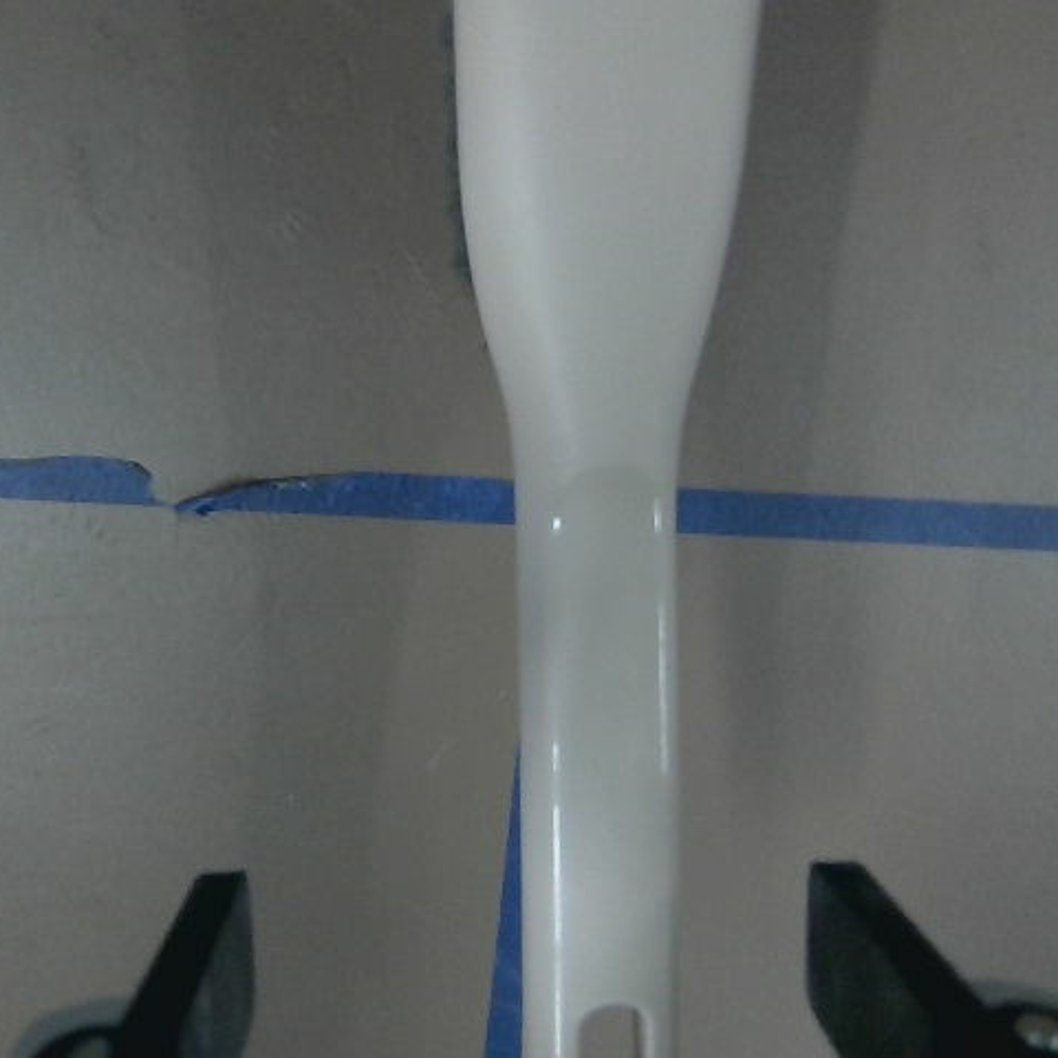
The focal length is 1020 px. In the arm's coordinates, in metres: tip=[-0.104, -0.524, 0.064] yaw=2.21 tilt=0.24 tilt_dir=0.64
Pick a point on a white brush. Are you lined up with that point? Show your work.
White brush: at (602, 111)
Where the gripper would land: (502, 690)
Offset right in the image ≈ 0.011 m
Offset up in the image ≈ 0.115 m
Image right, in the arm's axes = (cos(yaw), sin(yaw)) = (cos(2.21), sin(2.21)) = (-0.597, 0.803)
Image up, in the arm's axes = (-sin(yaw), cos(yaw)) = (-0.803, -0.597)
Move = offset right · image right + offset up · image up = 0.011 · (-0.597, 0.803) + 0.115 · (-0.803, -0.597) = (-0.099, -0.060) m
Goal = tip + move = (-0.104, -0.524) + (-0.099, -0.060) = (-0.203, -0.584) m
Distance to move = √((-0.099)² + (-0.060)²) = 0.116 m
Lined up (within 0.02 m)? 0.116 ≥ 0.02, so no
